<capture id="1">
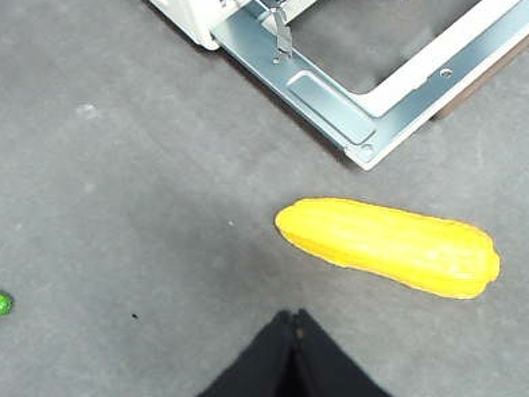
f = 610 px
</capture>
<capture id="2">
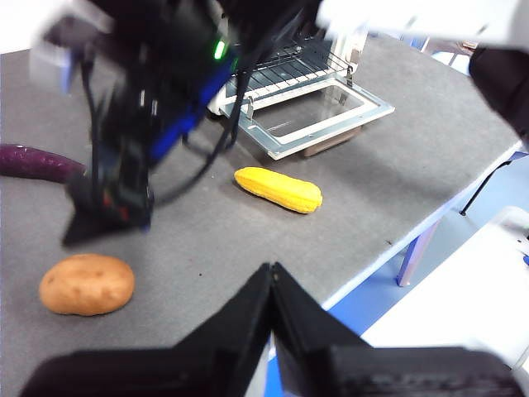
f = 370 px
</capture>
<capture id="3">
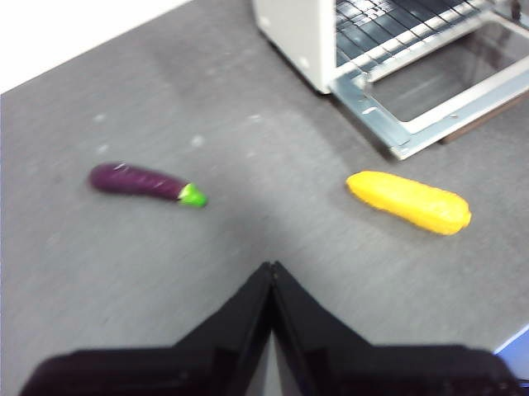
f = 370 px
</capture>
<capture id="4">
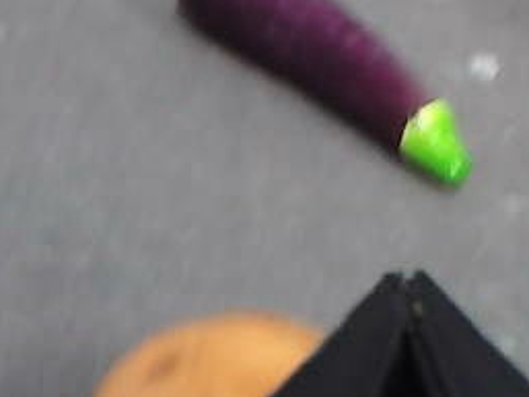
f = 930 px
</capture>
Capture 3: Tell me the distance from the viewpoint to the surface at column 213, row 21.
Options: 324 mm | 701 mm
701 mm
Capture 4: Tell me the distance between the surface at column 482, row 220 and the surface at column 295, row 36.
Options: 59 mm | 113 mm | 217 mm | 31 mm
113 mm
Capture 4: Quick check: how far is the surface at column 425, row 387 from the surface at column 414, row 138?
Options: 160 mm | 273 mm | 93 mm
273 mm
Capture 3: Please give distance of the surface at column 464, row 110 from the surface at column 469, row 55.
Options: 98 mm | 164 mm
164 mm
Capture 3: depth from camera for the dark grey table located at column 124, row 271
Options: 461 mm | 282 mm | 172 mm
461 mm
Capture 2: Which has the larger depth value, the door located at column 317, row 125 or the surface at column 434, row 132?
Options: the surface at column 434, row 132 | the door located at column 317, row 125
the surface at column 434, row 132
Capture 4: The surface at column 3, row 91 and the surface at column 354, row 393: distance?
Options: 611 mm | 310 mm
310 mm
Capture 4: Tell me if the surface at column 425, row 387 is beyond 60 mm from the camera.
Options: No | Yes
Yes
